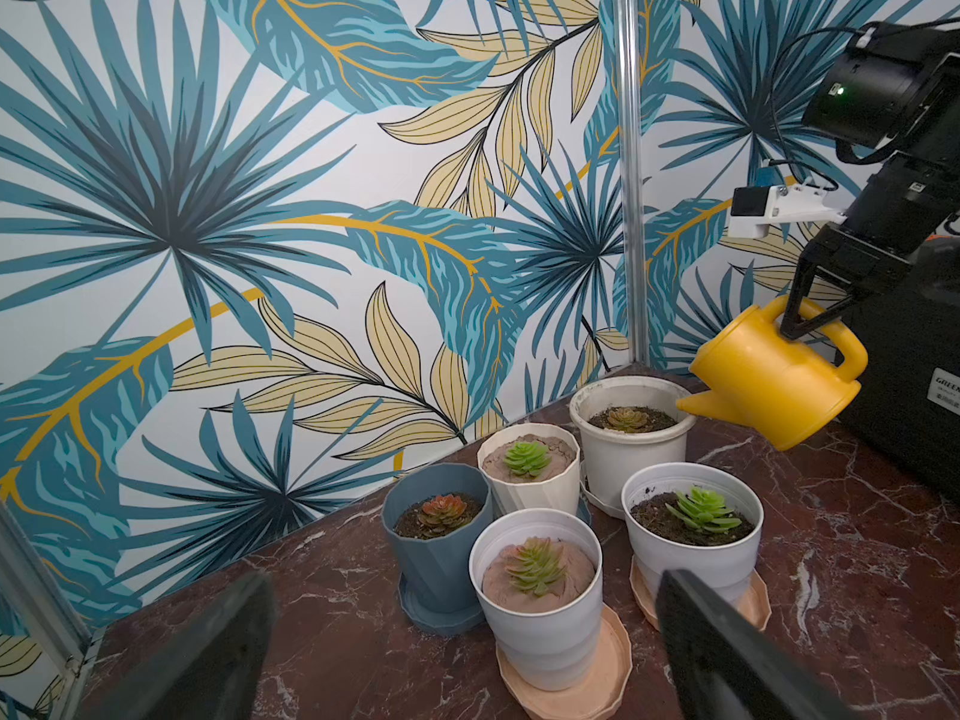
Exceeds 9 centimeters in width: the blue pot located at (435, 561)? (Y/N) Y.
Where along the depth axis is the blue pot located at (435, 561), counting from the camera (cm)? Roughly is fine. Number only. 44
camera to the watering can located at (779, 391) distance pls
I need it in cm. Roughly is fine. Number only. 40
